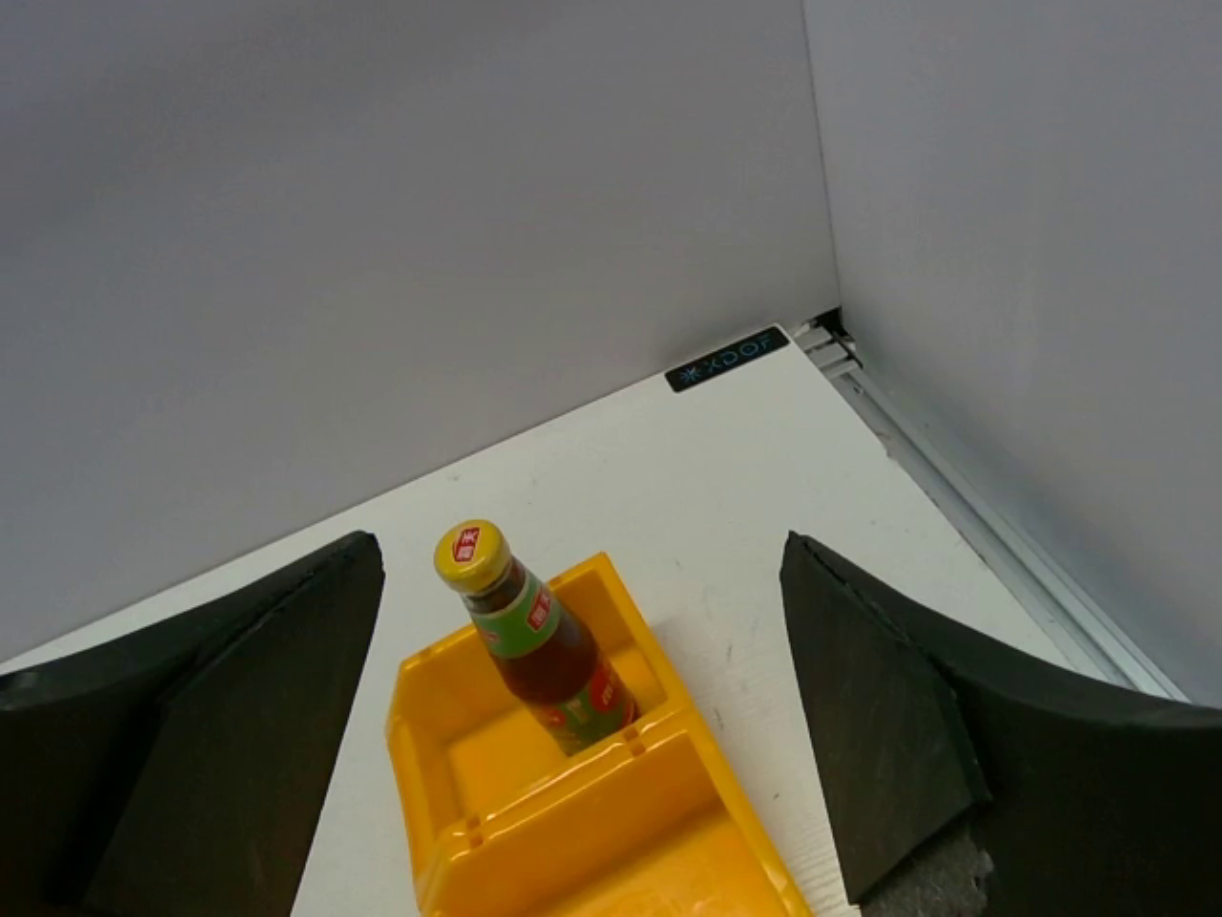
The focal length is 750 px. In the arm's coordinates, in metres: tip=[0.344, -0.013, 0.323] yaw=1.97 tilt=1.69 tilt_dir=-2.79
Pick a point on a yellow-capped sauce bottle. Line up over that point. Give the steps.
Yellow-capped sauce bottle: at (548, 660)
Where the gripper would land: (780, 902)
Offset right in the picture: about -0.091 m
Offset up in the picture: about 0.107 m
Picture right, in the arm's axes = (cos(yaw), sin(yaw)) = (cos(1.97), sin(1.97)) = (-0.389, 0.921)
Picture up, in the arm's axes = (-sin(yaw), cos(yaw)) = (-0.921, -0.389)
Move = offset right * picture right + offset up * picture up = -0.091 * (-0.389, 0.921) + 0.107 * (-0.921, -0.389) = (-0.063, -0.125) m
New position = tip + move = (0.344, -0.013) + (-0.063, -0.125) = (0.281, -0.138) m
Distance to move = sqrt((-0.063)^2 + (-0.125)^2) = 0.140 m
Lined up before the move (within 0.02 m)? 0.140 >= 0.02, so no
